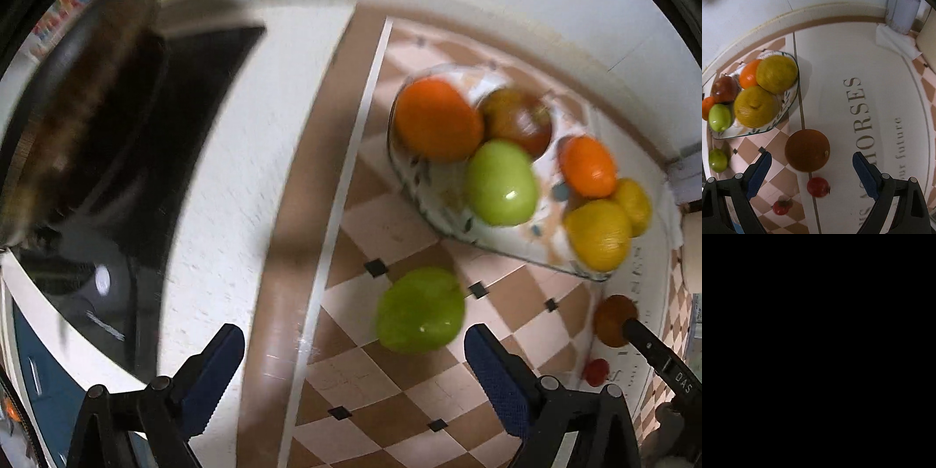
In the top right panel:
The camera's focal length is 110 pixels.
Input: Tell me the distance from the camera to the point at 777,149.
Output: Approximately 17.1 centimeters
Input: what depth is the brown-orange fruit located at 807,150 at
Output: Approximately 11.6 centimeters
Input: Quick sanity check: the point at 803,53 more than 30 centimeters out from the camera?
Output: Nope
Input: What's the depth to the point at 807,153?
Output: Approximately 11.5 centimeters
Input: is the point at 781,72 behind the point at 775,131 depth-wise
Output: Nope
